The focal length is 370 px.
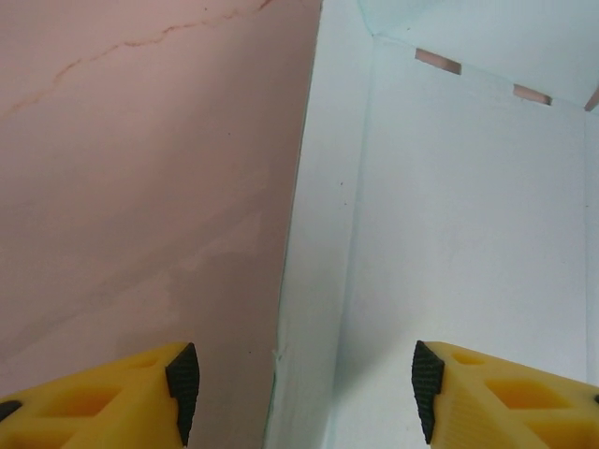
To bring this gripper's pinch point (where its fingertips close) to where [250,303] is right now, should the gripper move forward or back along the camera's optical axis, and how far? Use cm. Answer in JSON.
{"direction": "forward", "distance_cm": 2.2}

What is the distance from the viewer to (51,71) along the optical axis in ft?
0.37

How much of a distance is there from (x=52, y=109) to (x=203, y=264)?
66 mm

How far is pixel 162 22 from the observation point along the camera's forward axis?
12.3cm

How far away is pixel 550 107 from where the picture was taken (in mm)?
154

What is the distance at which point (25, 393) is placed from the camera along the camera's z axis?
0.07 meters

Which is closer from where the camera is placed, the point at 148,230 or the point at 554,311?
the point at 148,230

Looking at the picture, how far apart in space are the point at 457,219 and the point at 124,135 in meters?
0.12

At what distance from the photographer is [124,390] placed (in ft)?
0.23

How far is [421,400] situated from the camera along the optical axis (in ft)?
0.29

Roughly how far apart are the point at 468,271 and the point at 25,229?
144 millimetres

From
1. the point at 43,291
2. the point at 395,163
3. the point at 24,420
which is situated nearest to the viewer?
the point at 24,420

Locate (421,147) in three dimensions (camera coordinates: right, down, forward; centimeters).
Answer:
(4.5, -2.9, 13.7)

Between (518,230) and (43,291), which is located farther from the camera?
(518,230)

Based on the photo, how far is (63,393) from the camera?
6.7 cm

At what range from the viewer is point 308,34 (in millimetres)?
134

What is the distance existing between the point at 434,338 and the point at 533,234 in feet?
0.19

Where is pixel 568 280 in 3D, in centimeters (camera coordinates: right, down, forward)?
(10.5, 2.2, 14.3)

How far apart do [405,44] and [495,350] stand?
119mm

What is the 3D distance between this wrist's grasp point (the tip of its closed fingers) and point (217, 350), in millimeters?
32

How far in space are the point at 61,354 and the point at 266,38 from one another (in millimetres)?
120

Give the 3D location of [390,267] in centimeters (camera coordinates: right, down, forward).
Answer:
(3.1, 1.5, 12.7)

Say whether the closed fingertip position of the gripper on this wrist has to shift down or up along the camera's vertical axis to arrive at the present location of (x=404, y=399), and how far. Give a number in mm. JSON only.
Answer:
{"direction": "down", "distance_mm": 23}

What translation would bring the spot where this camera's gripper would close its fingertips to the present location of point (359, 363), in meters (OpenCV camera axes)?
(0.018, 0.011, 0.026)

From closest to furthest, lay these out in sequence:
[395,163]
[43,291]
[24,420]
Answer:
[24,420], [43,291], [395,163]

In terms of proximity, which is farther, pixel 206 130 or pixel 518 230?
pixel 518 230

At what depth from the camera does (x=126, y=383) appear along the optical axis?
0.233ft
